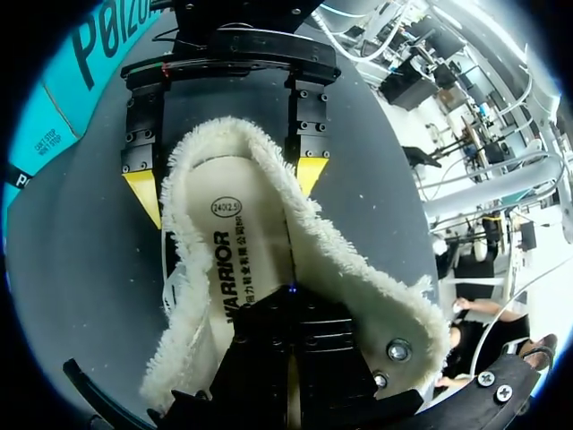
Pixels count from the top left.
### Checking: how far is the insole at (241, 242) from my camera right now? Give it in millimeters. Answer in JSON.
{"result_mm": 106}

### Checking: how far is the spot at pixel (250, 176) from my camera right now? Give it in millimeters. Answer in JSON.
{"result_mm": 111}

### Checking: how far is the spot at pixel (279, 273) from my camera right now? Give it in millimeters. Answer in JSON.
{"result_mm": 108}

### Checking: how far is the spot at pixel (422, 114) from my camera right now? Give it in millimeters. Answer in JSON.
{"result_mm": 2090}

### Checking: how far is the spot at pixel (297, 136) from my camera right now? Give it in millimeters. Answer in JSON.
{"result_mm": 111}

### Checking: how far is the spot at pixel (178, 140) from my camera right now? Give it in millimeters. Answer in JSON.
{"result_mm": 119}

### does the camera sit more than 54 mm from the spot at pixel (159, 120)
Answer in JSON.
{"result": true}

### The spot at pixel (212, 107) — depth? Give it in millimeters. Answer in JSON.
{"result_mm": 134}

